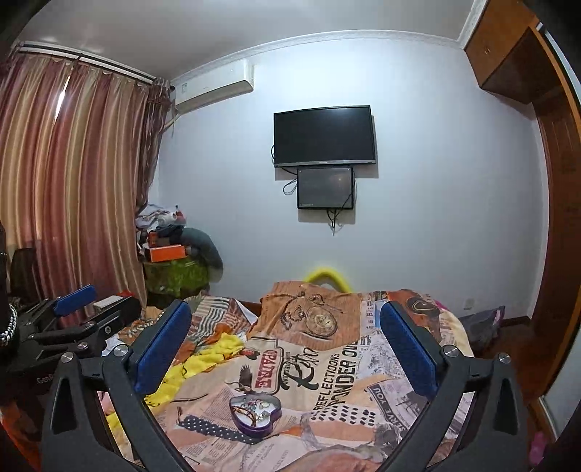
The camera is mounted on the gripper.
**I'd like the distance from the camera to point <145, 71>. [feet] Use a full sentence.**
From where the picture was taken, point <145, 71> is about 5.0 feet away.

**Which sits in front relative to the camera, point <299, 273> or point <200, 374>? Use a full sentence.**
Between point <299, 273> and point <200, 374>, the one more in the foreground is point <200, 374>.

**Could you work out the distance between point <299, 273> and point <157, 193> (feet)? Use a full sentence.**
The segment joining point <299, 273> and point <157, 193> has a length of 5.5 feet.

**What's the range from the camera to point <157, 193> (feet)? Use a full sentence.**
The distance from the camera to point <157, 193> is 6.9 feet.

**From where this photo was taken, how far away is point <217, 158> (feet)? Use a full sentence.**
The z-distance from the camera to point <217, 158> is 6.0 feet.

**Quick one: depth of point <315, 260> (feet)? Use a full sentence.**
The depth at point <315, 260> is 5.5 feet.

